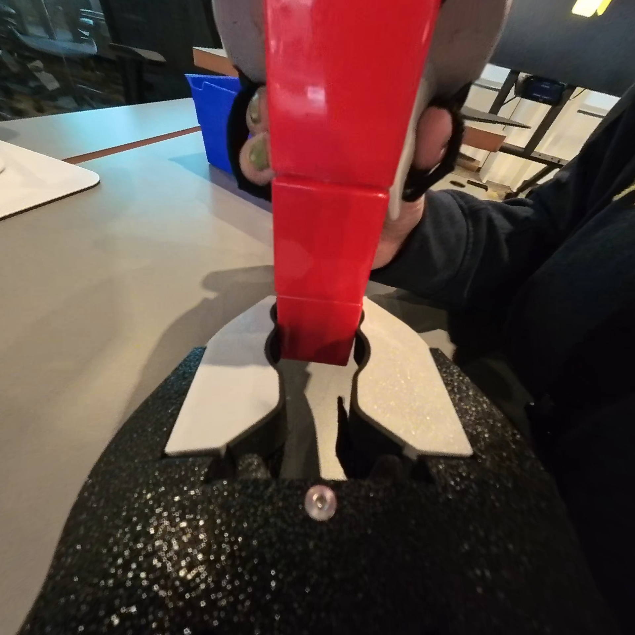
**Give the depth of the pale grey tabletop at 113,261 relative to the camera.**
About 23.6 cm.

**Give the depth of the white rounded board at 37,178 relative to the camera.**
About 29.7 cm.

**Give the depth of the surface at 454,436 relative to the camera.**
About 6.5 cm.

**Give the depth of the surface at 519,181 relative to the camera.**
About 307.7 cm.

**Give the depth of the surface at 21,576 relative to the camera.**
About 10.6 cm.

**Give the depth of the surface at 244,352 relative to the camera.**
About 9.1 cm.

